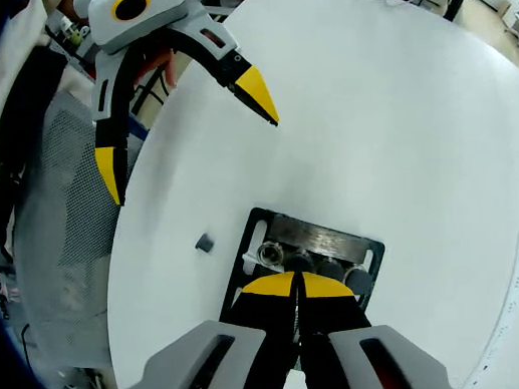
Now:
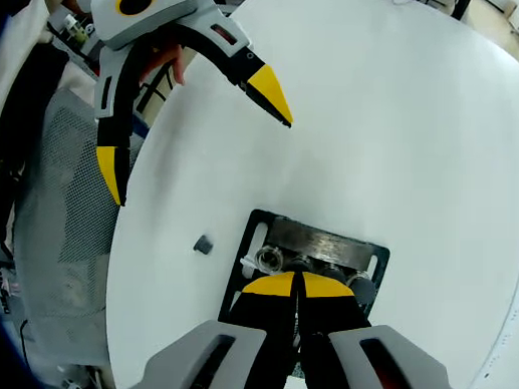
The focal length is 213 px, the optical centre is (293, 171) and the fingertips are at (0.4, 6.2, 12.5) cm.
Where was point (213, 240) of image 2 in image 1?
[214, 238]
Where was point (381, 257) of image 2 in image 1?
[377, 251]
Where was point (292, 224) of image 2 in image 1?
[291, 220]
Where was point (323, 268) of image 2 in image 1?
[322, 261]
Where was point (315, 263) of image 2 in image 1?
[314, 256]
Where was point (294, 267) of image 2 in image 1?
[294, 262]
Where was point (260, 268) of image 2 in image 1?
[262, 262]
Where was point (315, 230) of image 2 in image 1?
[313, 225]
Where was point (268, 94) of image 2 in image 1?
[255, 95]
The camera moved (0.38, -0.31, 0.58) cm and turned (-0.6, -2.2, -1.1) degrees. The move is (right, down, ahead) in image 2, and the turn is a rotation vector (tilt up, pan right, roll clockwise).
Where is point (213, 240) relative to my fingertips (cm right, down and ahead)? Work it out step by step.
Same point in image 1: (214, 238)
Lens distortion: small
Corrected for the turn = (214, 238) rotated by (0.6, 2.2, 1.1) degrees = (222, 233)
Parallax in x = 222 - 213 = 9 px, too small to triangulate
Estimated depth: about 19.4 cm
Right of the camera: about -8.0 cm
Down from the camera: about 7.0 cm
Offset = (right, down, depth) - fingertips = (-8.0, 7.0, 19.4) - (0.4, 6.2, 12.5) = (-8.4, 0.8, 6.9) cm
Between the fingers? no
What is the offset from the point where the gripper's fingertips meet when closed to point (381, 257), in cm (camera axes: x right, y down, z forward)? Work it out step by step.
Same point in image 1: (377, 251)
Lens distortion: too large to triangulate
Estimated depth: about 17.3 cm
Right of the camera: about 8.2 cm
Down from the camera: about 7.9 cm
Offset = (right, down, depth) - fingertips = (8.2, 7.9, 17.3) - (0.4, 6.2, 12.5) = (7.8, 1.7, 4.8) cm
Between the fingers? no
